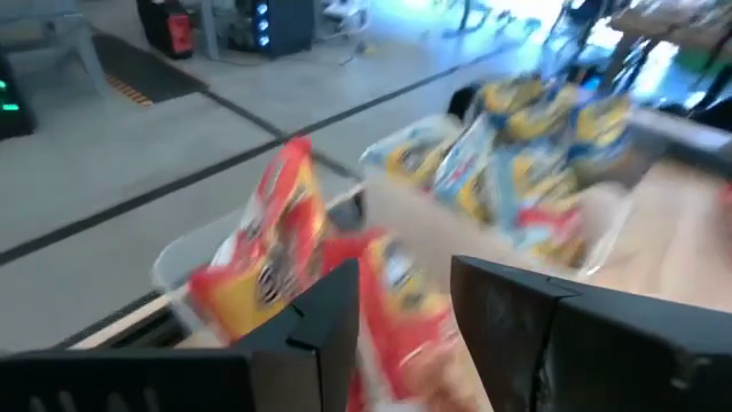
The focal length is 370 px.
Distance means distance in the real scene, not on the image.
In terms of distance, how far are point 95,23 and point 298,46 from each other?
196.4 cm

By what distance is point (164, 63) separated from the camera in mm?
2851

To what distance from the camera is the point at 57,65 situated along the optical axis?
2.588 m

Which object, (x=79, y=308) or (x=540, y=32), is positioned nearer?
(x=79, y=308)

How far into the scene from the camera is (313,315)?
0.228ft

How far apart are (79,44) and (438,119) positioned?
275.0 centimetres

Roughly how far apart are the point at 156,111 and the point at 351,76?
56.63 inches

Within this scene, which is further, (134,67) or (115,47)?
(115,47)

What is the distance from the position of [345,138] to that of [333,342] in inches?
83.53

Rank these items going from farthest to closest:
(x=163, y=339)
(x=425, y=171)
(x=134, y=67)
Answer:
(x=134, y=67)
(x=425, y=171)
(x=163, y=339)

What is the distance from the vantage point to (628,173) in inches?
14.62

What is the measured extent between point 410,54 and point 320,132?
1863mm

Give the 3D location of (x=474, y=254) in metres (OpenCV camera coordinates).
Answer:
(0.080, 0.035, 0.270)

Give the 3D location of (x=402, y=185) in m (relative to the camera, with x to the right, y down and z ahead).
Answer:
(0.028, -0.016, 0.289)

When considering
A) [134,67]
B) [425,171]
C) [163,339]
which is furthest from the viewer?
[134,67]

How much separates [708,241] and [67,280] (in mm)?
1618

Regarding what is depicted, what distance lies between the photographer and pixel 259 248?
187mm

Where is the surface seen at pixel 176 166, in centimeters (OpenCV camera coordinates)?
(-91.1, -18.8, 179.1)

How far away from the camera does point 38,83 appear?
7.818 feet

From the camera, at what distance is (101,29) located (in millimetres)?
3371

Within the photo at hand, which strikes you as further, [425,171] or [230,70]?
[230,70]

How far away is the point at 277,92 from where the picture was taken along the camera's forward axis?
2.605 metres

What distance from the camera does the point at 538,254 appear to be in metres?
0.262
